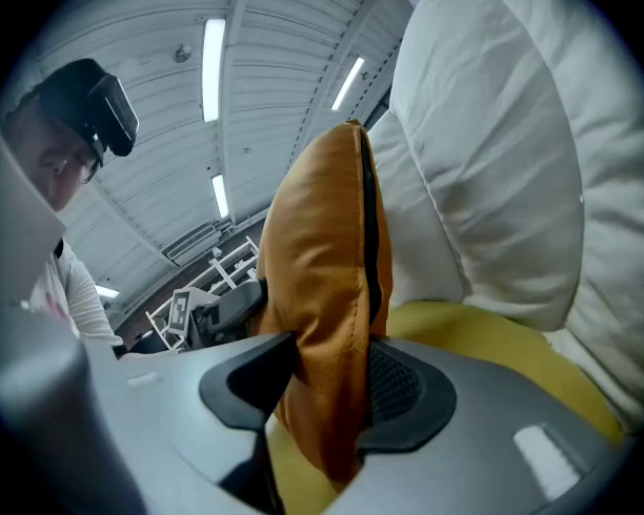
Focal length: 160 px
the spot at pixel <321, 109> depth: 283.6 cm
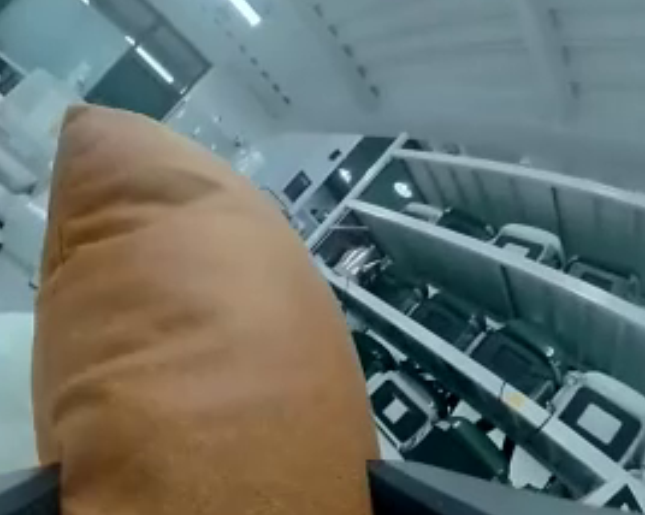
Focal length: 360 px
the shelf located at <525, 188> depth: 168.8 cm
